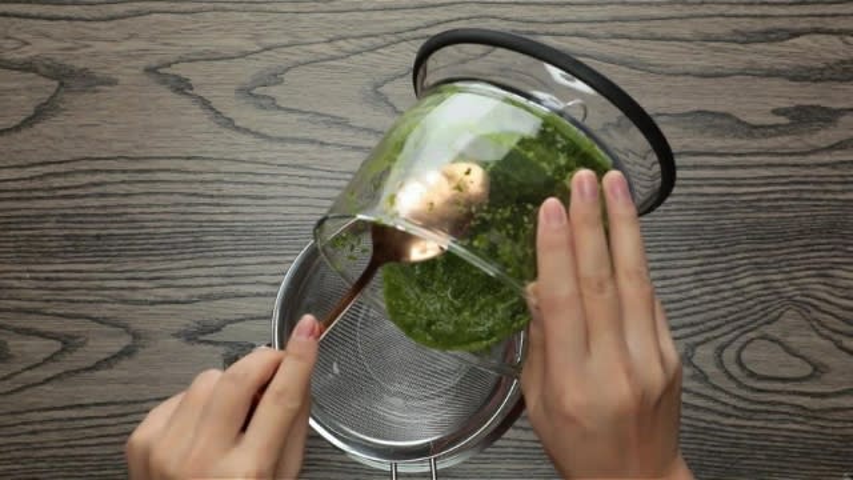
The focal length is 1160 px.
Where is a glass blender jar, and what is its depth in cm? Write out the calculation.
Location: (483, 187)
Edges: (328, 326), (584, 64)
Size in pixels = √((584 − 328)² + (326 − 64)²) = 366 px
True size ≈ 15.8 cm
Depth = focal length × true size / size in pixels = 1160 × 15.8 / 366 = 50.1 cm
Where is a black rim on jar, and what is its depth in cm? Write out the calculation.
Location: (569, 71)
Edges: (439, 34), (673, 159)
Size in pixels = √((673 − 439)² + (159 − 34)²) = 265 px
True size ≈ 11.1 cm
Depth = focal length × true size / size in pixels = 1160 × 11.1 / 265 = 48.6 cm
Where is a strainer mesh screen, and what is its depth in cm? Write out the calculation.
Location: (384, 370)
Edges: (299, 287), (453, 434)
Size in pixels = √((453 − 299)² + (434 − 287)²) = 213 px
True size ≈ 11.7 cm
Depth = focal length × true size / size in pixels = 1160 × 11.7 / 213 = 63.7 cm
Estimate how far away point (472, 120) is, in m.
0.500
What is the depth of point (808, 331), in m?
0.651
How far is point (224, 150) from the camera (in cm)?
65.1
